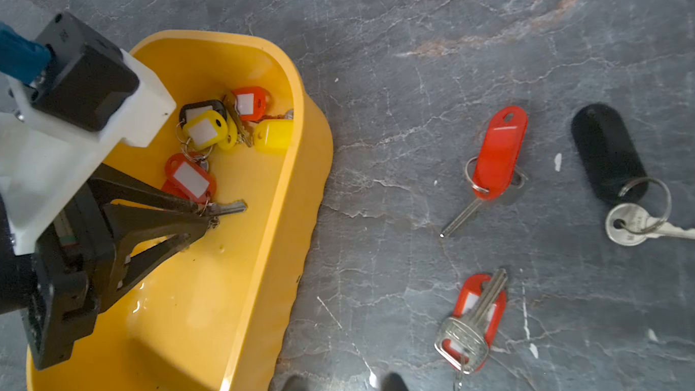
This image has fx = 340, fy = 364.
[request] If you stood behind the lens, would the round-headed black-tagged key near (605,146) be on your right compared to the red-tagged key near (497,157)?
[reply] yes
[request] Would shoving the red-tagged key near (497,157) leftward bring it closer to the middle of the picture?
[reply] yes
[request] Which side of centre would the red tag near (470,294) appear on in a copy of this photo wrongly mirrored left-to-right once, right or left?
[reply] left
[request] If the image is cropped to the columns between its left edge and the round-headed black-tagged key near (605,146)'s center, is the red tag near (470,294)'s center inside the crop?
[reply] yes
